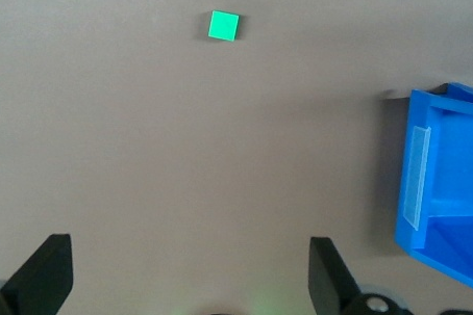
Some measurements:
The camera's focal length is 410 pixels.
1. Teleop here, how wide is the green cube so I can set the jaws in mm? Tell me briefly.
roughly 40mm
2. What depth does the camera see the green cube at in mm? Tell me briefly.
I'd say 554mm.
